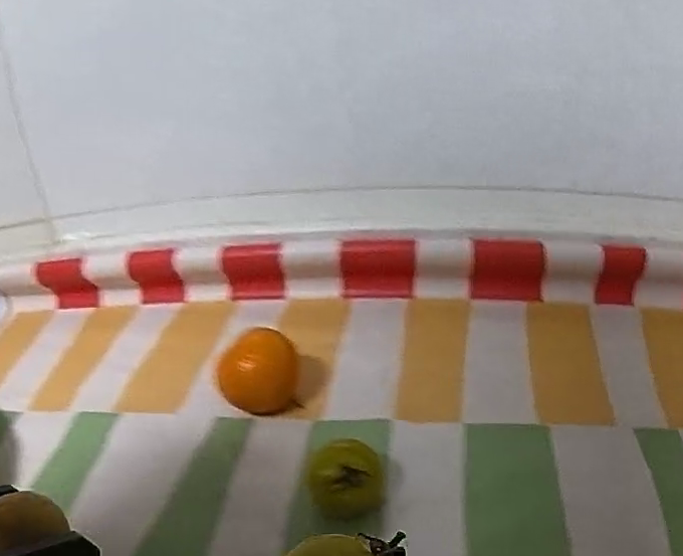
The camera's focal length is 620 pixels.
Q: From point 391,52, how far is point 336,513 (centimetres)? No need to be exact. Digits only.
A: 24
Q: please estimate depth for point 618,12
(Unit: centimetres) No need to be exact. Digits only.
A: 29
Q: how much further is point 391,52 than point 336,513 from the cam
(Unit: centimetres) No need to be exact. Digits only.
A: 11
Q: What distance separates point 70,34 from the camera (centimetres)? No need to be exact. Digits only.
A: 34
Q: Please compute the straight-line distance between point 70,34 and point 117,248. (Unit: centimetres) No need to be exact. Digits only.
A: 14
Q: Tell me the distance between the camera and point 117,248. (Unit: centimetres) No need to be exact. Digits only.
A: 38
